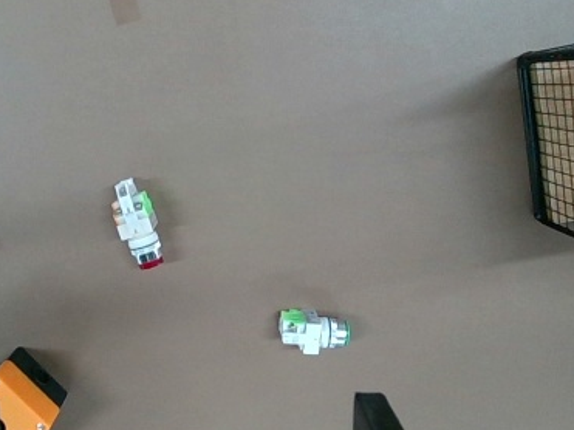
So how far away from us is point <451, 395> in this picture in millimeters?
627
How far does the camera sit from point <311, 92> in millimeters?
547
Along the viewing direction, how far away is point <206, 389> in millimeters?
602
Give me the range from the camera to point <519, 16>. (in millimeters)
550
